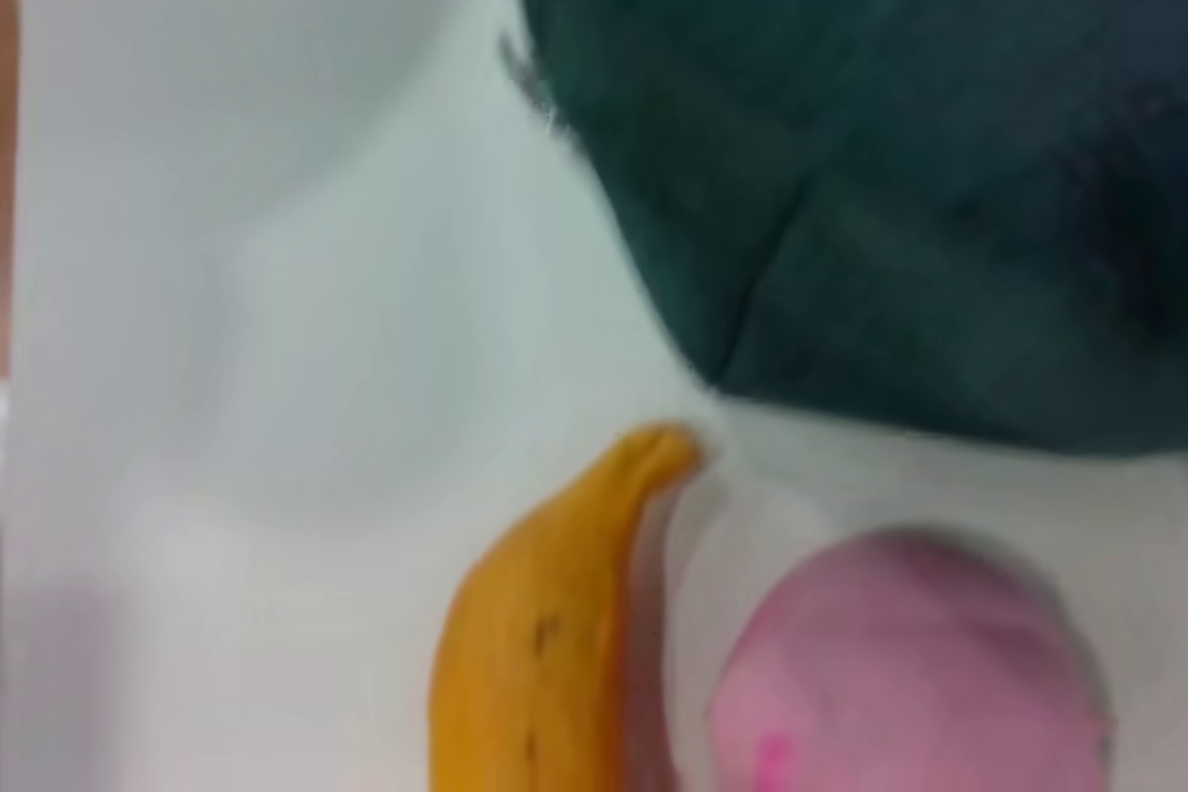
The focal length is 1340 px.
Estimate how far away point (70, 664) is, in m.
0.284
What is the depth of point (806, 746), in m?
0.226
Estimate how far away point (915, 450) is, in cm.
27.5
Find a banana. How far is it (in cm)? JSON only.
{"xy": [528, 664], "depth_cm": 23.9}
